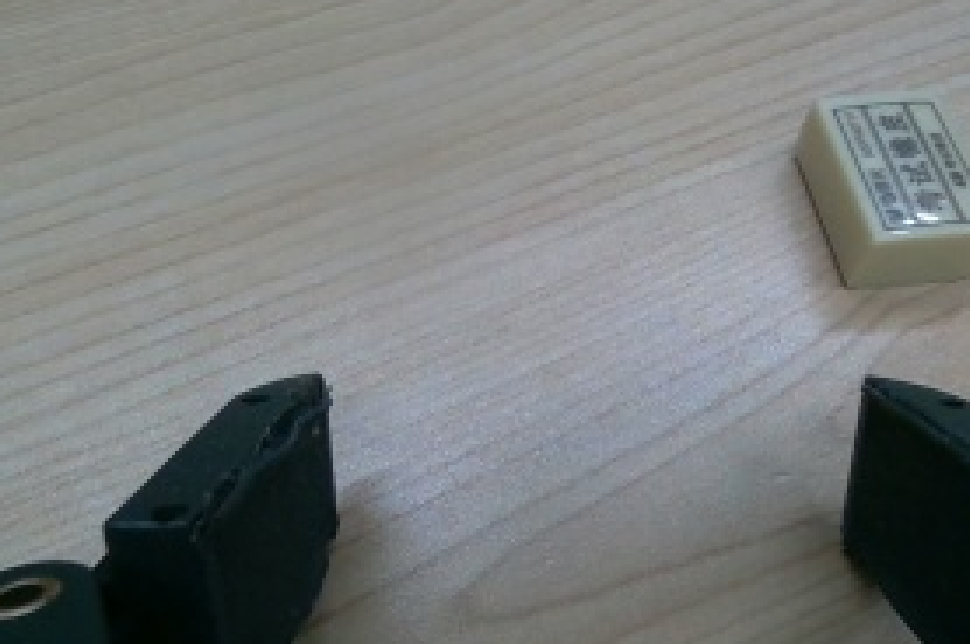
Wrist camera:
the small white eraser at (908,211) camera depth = 117 mm
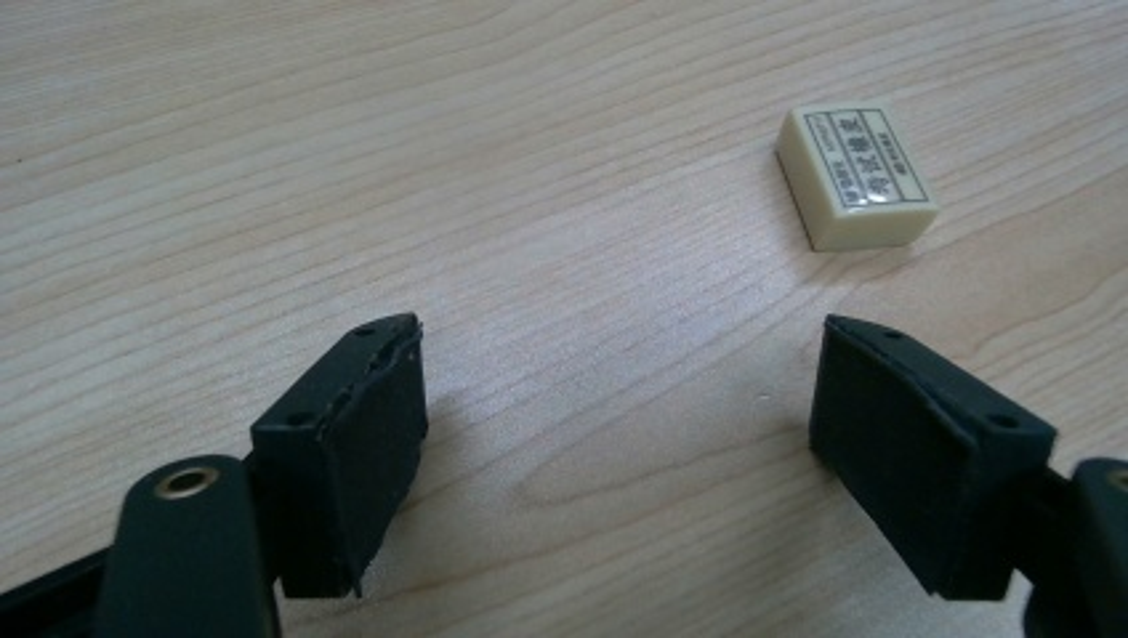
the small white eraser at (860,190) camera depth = 117 mm
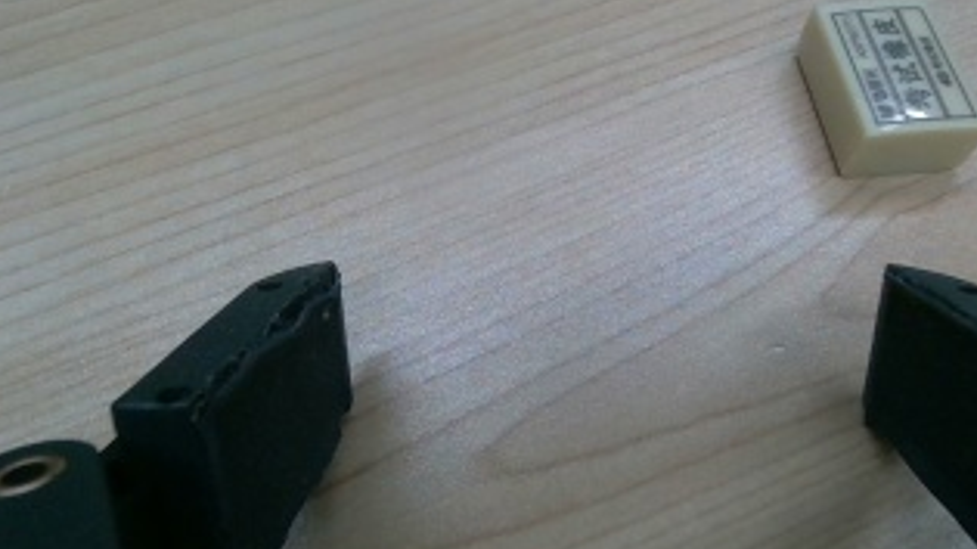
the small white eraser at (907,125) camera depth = 112 mm
